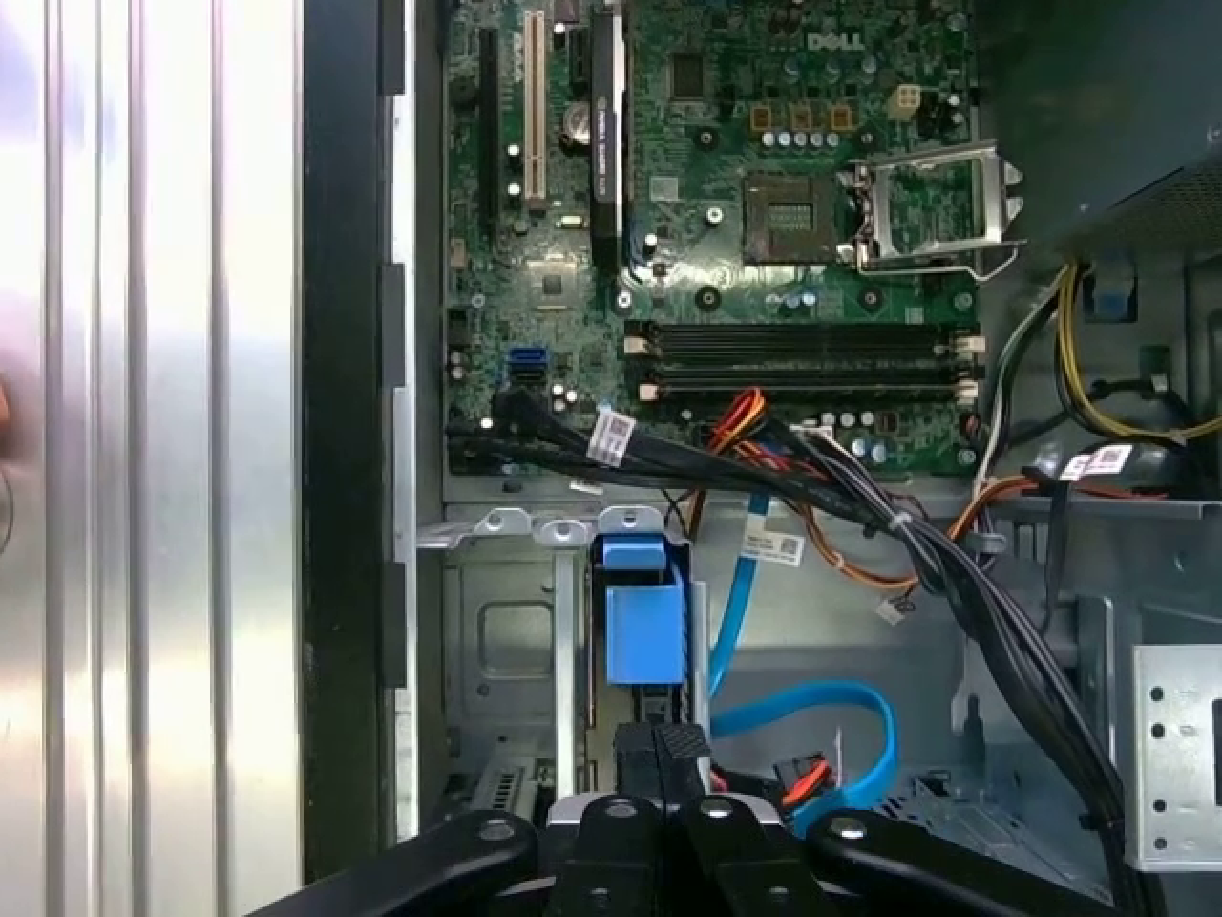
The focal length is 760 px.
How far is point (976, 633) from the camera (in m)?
0.260
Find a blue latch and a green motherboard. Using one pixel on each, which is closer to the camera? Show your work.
Blue latch: at (646, 616), depth ≈ 20.4 cm
Green motherboard: at (652, 214), depth ≈ 34.8 cm
Depths: 20.4 < 34.8
Answer: blue latch
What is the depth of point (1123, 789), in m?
0.208
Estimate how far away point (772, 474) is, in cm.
28.1
